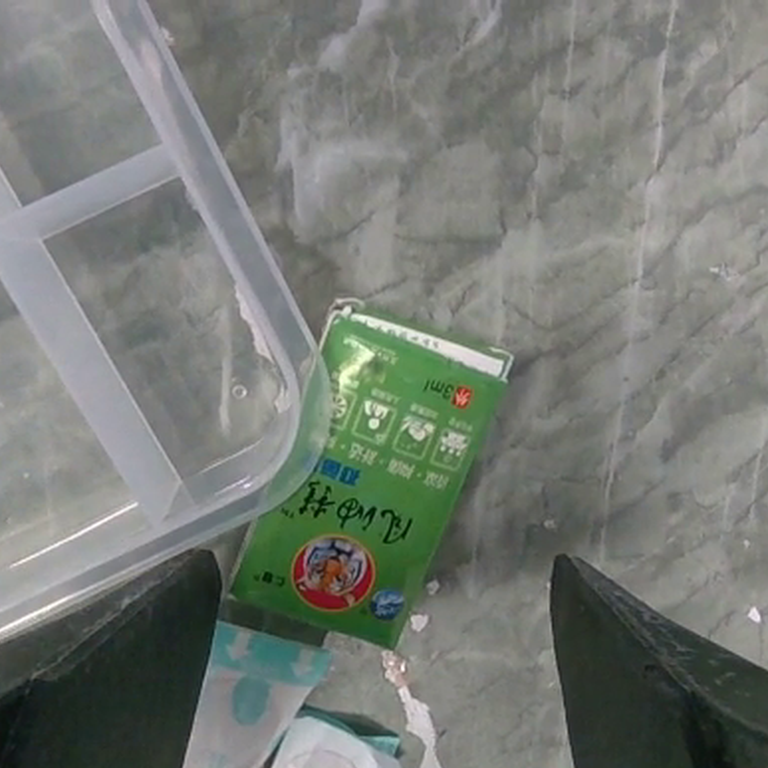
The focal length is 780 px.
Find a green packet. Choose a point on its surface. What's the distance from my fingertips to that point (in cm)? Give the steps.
Where the fingertips would meet: at (418, 579), depth ~ 14.9 cm
Green packet: at (368, 477), depth ~ 14.0 cm
Ahead = object depth - fingertip depth = 14.0 - 14.9 = -0.9 cm
Right of the fingertips ~ -0.9 cm
Down from the fingertips ~ -2.0 cm
Total distance = sqrt(ahead**2 + right**2 + down**2) = sqrt((-0.9)**2 + (-0.9)**2 + (-2.0)**2) = 2.4 cm
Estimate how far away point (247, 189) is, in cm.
14.3
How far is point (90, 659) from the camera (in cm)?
9.3
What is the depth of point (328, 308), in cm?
15.1
